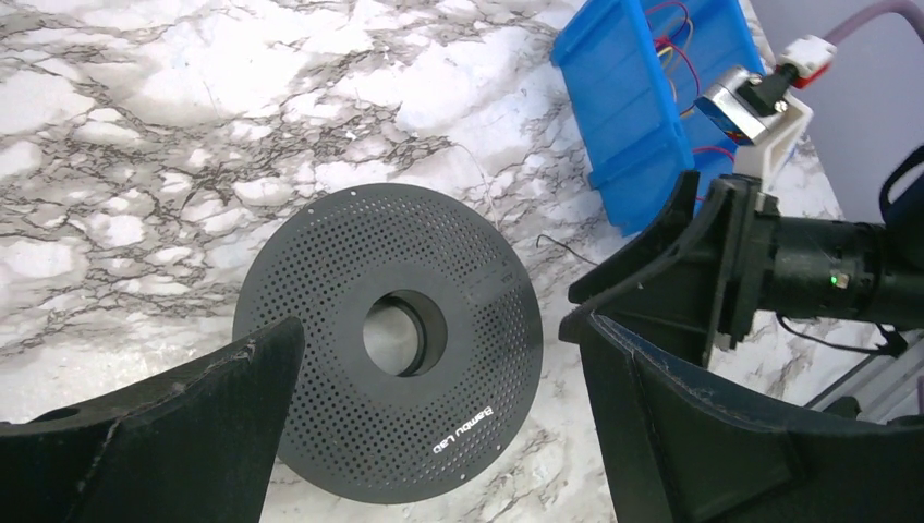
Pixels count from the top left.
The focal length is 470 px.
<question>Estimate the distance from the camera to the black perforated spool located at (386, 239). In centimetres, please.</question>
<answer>30.4 cm</answer>
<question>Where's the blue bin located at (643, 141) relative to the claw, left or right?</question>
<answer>Right</answer>
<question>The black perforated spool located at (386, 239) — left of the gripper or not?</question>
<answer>Yep</answer>
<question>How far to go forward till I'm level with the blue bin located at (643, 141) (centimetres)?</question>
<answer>25.7 cm</answer>
